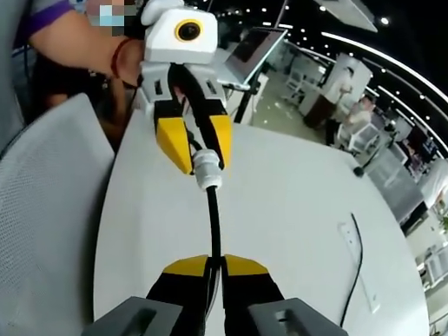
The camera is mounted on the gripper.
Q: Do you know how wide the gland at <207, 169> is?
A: The gland at <207, 169>: about 2cm.
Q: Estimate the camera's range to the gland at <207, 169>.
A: Looks like 12cm.
